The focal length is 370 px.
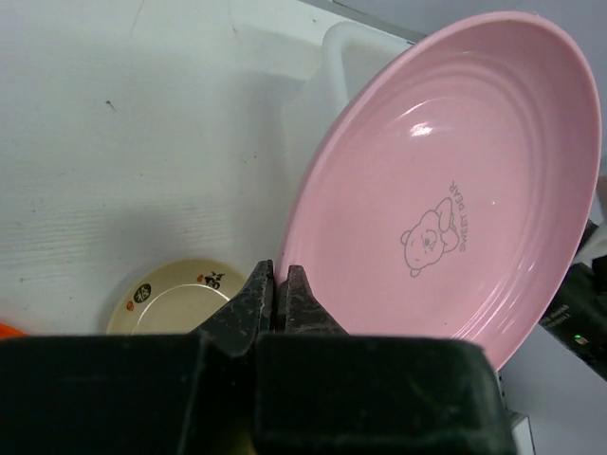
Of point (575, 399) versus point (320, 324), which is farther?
point (575, 399)

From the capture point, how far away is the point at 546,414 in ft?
2.230

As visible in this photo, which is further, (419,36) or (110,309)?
(419,36)

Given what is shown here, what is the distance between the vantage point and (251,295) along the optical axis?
0.350 feet

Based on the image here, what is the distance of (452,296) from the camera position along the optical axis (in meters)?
0.217

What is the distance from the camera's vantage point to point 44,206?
0.954 feet

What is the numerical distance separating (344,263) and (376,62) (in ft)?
1.000

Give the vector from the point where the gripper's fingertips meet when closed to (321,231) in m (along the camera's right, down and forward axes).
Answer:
(0.016, -0.016, 0.005)

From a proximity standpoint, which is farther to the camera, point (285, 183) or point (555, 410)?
point (555, 410)

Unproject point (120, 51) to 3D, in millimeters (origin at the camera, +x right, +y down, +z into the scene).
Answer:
(-162, -166, 340)

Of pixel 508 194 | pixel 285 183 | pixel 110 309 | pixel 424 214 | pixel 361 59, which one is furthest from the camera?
pixel 285 183

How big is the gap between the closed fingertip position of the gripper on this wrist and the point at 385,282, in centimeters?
6.2

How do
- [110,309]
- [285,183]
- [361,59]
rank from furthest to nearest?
[285,183], [361,59], [110,309]

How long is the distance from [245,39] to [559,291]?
0.396m

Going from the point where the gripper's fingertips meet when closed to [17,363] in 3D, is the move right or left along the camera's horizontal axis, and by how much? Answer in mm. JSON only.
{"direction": "left", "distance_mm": 20}

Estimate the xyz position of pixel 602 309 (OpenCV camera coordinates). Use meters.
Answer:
(0.218, 0.056, 0.263)

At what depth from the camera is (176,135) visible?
36.3 cm

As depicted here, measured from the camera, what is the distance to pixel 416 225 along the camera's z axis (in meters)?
0.183

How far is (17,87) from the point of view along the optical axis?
0.290m

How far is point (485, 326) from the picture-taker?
0.751 feet

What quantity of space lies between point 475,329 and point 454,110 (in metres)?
0.137

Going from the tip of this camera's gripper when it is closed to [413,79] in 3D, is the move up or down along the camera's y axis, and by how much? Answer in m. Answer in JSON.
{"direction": "up", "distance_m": 0.076}

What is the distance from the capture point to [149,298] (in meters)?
0.326

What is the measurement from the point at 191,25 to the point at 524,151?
346mm

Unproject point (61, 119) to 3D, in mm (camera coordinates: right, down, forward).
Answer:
(-195, -92, 305)

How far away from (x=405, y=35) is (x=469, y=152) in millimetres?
597

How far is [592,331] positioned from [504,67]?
213 mm
